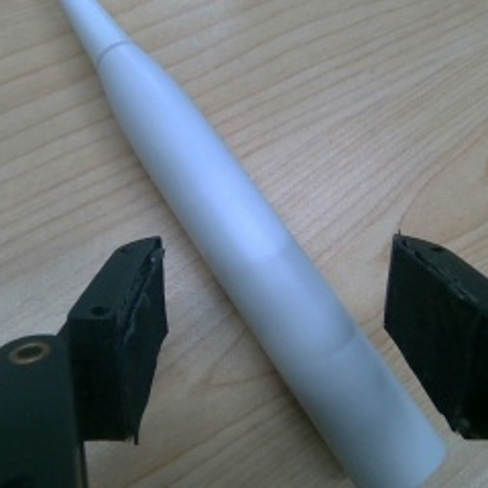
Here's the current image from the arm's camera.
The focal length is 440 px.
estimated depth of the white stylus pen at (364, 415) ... 11 centimetres
